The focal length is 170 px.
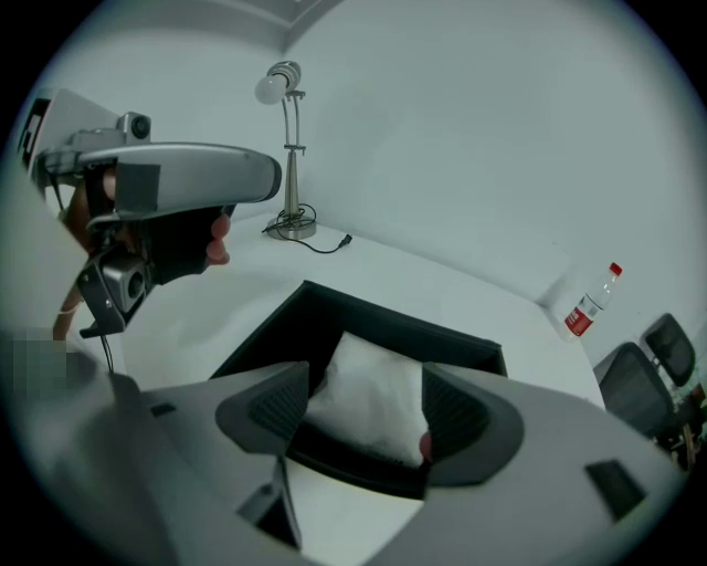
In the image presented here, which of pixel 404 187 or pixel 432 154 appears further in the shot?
pixel 404 187

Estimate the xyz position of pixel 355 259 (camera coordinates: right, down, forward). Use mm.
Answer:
(-3, -52, 400)

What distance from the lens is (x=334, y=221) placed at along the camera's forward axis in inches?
22.40

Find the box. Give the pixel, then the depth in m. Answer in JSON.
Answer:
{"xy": [333, 322], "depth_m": 0.163}

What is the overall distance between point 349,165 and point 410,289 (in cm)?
40.6

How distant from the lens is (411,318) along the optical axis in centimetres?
13.8

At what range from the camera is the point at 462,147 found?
292 millimetres

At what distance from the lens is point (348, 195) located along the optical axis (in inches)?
19.58

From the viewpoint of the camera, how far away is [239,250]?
370 mm

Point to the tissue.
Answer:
(370, 399)

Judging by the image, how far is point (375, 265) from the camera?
0.39 meters

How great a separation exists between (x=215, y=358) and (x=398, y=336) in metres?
0.22

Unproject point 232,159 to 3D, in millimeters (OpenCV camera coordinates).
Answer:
(-53, -52, 52)

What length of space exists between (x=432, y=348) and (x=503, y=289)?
0.43 m

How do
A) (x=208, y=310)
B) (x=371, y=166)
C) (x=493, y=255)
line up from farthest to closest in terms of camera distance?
(x=371, y=166)
(x=493, y=255)
(x=208, y=310)

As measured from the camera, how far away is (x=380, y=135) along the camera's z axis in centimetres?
36.5

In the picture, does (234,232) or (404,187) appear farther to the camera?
(234,232)

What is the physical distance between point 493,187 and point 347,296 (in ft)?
1.43

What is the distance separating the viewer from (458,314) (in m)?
0.29
